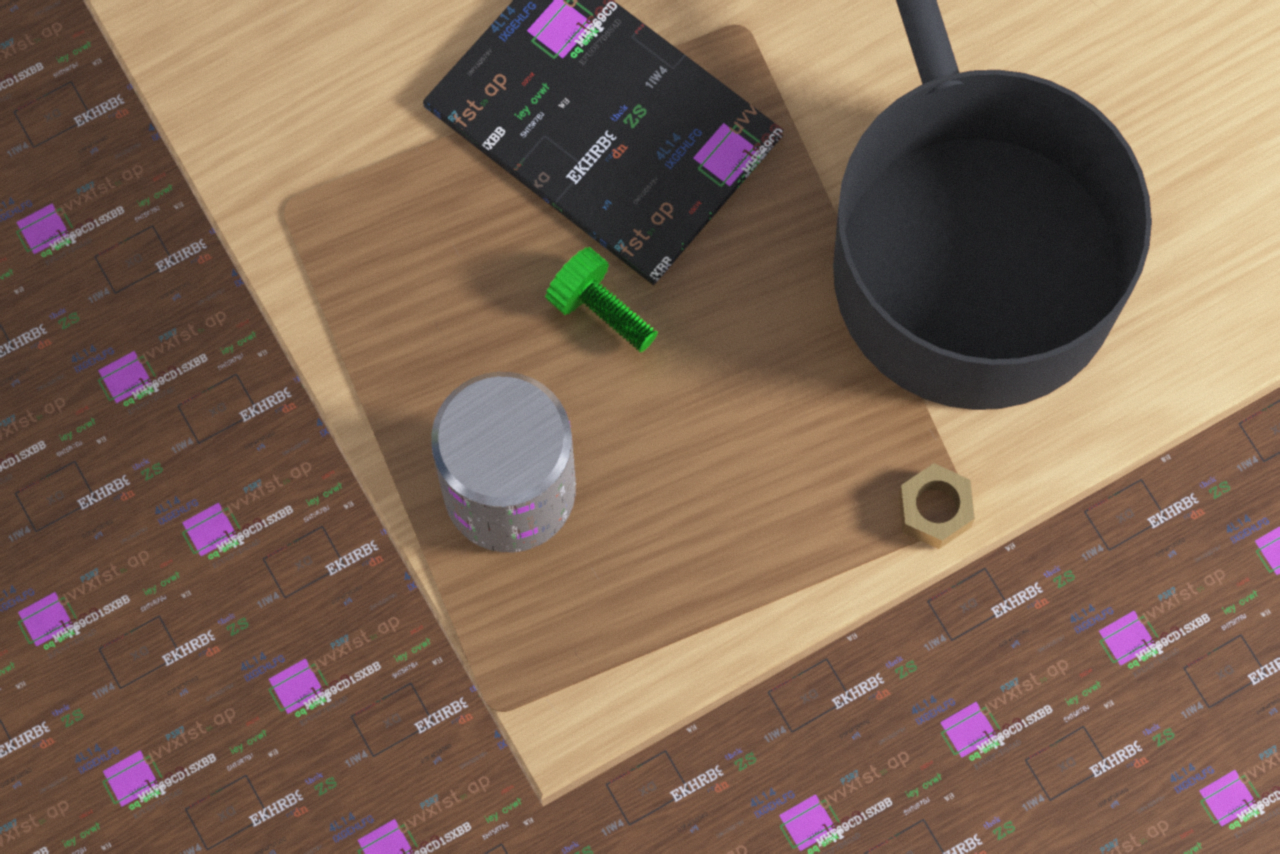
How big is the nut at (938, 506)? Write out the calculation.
True span ≈ 4.3 cm
Endpoints: (900, 489), (972, 522)
Span in pixels = √((972 - 900)² + (522 - 489)²) = 79 px
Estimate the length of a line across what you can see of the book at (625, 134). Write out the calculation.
True span ≈ 17.4 cm
Endpoints: (488, 28), (720, 208)
Span in pixels = √((720 - 488)² + (208 - 28)²) = 294 px
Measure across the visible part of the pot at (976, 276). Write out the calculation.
True span ≈ 18.9 cm
Endpoints: (938, 403), (1037, 77)
Span in pixels = √((1037 - 938)² + (403 - 77)²) = 341 px
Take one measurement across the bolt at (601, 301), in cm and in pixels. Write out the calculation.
True span ≈ 6.5 cm
Endpoints: (562, 267), (650, 344)
Span in pixels = √((650 - 562)² + (344 - 267)²) = 117 px
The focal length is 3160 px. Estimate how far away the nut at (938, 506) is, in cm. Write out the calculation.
Distance from the camera = focal length · true span / span in pixels = 3160 · 4.3 / 79 = 172.0 cm
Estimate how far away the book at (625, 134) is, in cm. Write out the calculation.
Distance from the camera = focal length · true span / span in pixels = 3160 · 17.4 / 294 = 187.0 cm
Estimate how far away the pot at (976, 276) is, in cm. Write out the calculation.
Distance from the camera = focal length · true span / span in pixels = 3160 · 18.9 / 341 = 175.1 cm
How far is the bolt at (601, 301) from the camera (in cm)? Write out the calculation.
Distance from the camera = focal length · true span / span in pixels = 3160 · 6.5 / 117 = 175.6 cm
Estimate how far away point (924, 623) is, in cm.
259.3
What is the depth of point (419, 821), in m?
2.55
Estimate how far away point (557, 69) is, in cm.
182.7
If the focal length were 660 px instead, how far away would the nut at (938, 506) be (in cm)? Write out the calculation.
Distance from the camera = focal length · true span / span in pixels = 660 · 4.3 / 79 = 35.9 cm
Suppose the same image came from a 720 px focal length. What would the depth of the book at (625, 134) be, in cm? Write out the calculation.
Distance from the camera = focal length · true span / span in pixels = 720 · 17.4 / 294 = 42.6 cm
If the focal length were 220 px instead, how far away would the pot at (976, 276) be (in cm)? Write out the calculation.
Distance from the camera = focal length · true span / span in pixels = 220 · 18.9 / 341 = 12.2 cm
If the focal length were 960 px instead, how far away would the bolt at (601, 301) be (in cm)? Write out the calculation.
Distance from the camera = focal length · true span / span in pixels = 960 · 6.5 / 117 = 53.3 cm
